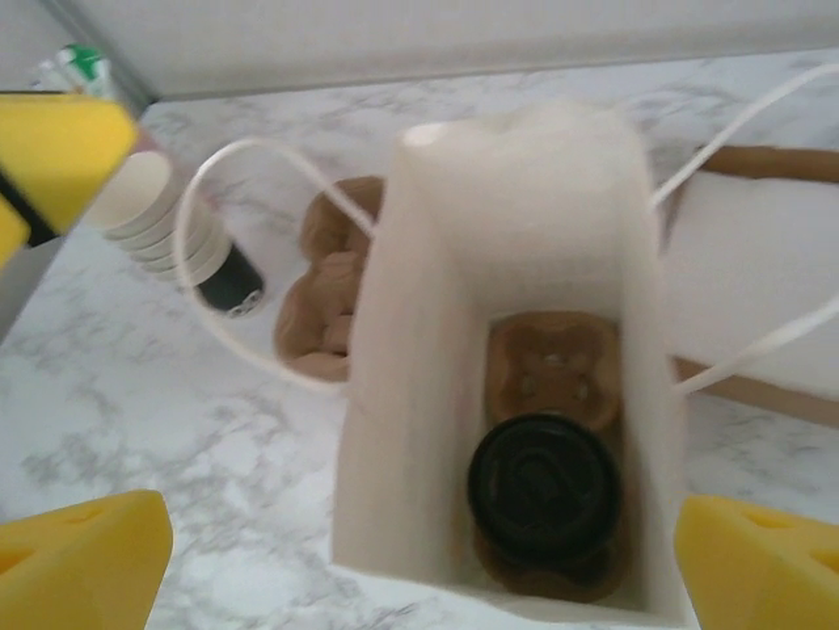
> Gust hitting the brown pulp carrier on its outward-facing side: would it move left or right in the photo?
Left
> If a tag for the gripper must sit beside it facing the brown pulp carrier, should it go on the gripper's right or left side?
Right
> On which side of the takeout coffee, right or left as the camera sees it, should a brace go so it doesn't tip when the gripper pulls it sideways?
Left
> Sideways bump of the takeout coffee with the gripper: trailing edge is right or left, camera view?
Left
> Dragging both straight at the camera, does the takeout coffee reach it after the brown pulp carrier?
No
